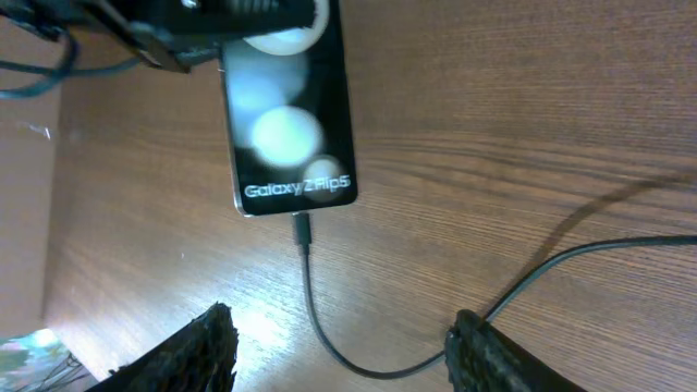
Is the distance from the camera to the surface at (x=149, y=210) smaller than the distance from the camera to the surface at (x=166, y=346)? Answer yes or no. No.
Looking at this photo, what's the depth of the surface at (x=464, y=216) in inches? It's roughly 9.6 inches from the lens.
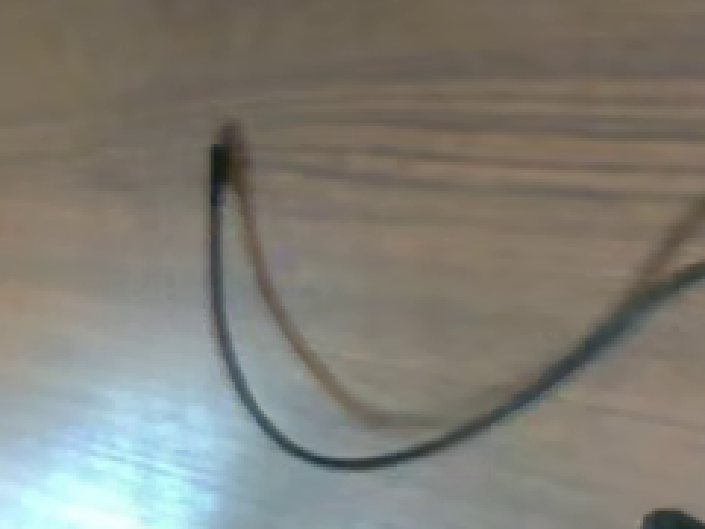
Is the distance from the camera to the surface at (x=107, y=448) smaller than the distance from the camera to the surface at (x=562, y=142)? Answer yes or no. No.
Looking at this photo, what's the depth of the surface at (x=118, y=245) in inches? It's roughly 17.6 inches from the lens.
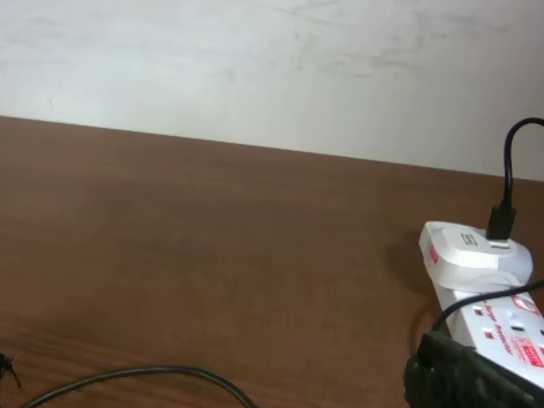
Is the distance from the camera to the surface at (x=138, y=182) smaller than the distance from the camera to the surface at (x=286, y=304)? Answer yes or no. No.
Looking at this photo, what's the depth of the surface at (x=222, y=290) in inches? It's roughly 14.4 inches from the lens.
